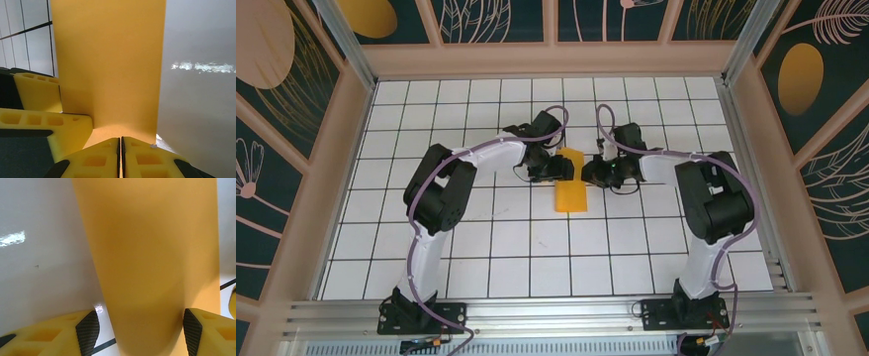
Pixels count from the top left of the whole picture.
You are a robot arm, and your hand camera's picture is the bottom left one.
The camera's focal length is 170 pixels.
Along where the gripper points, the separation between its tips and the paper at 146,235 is 1.2 cm.
